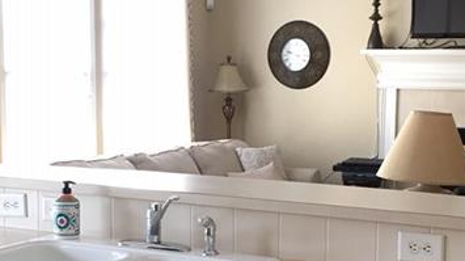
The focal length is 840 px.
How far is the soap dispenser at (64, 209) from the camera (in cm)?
278.5
